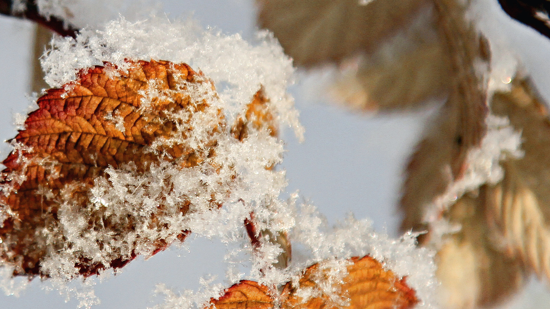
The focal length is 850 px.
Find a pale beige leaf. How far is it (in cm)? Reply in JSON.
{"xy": [533, 186], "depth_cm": 8.0}
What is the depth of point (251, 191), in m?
0.055
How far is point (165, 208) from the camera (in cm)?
5.4
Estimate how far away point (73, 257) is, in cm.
5.2
